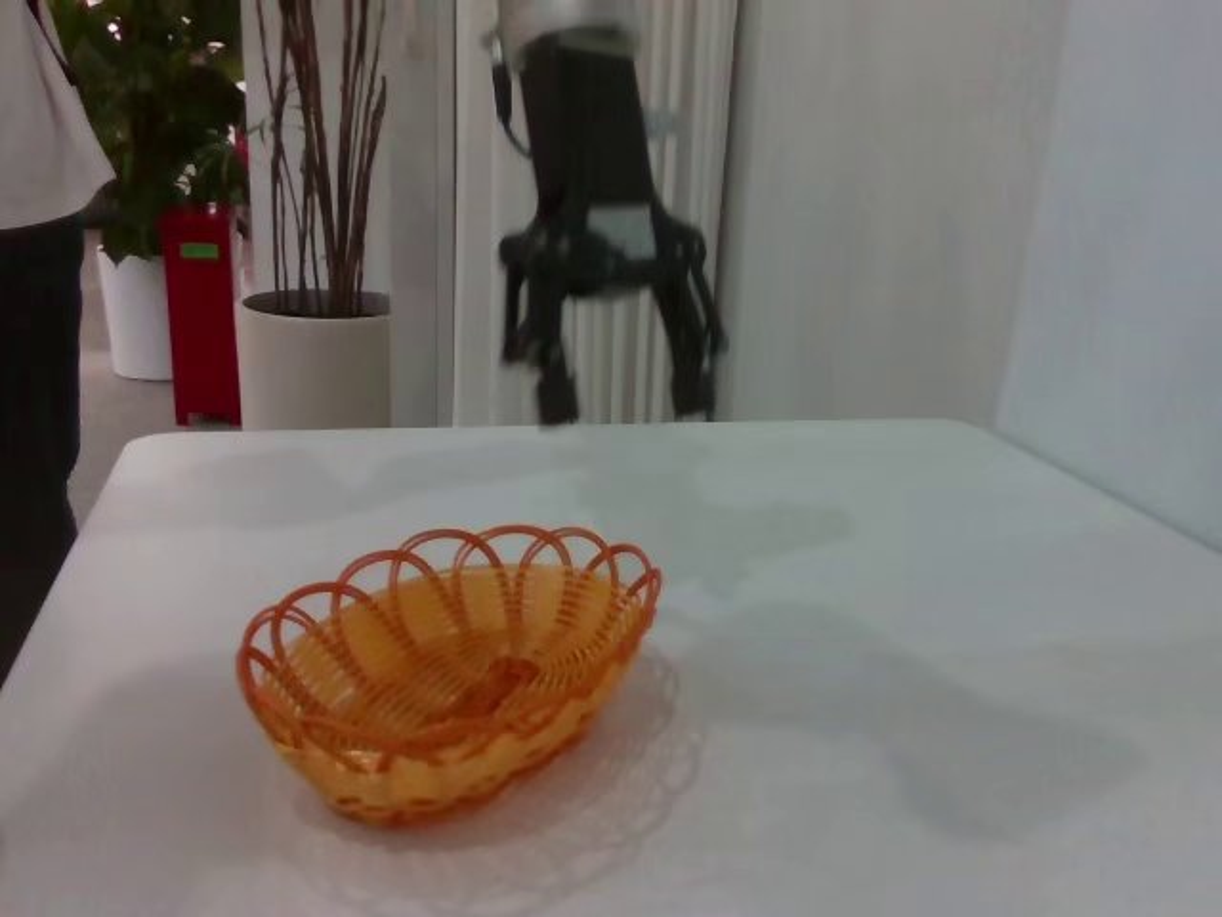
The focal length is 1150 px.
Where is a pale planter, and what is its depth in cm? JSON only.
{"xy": [314, 352], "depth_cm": 222.4}
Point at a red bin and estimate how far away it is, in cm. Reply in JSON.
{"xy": [201, 306], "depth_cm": 289.0}
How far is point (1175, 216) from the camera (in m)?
0.679
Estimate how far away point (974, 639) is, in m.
0.517
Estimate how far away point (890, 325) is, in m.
1.095
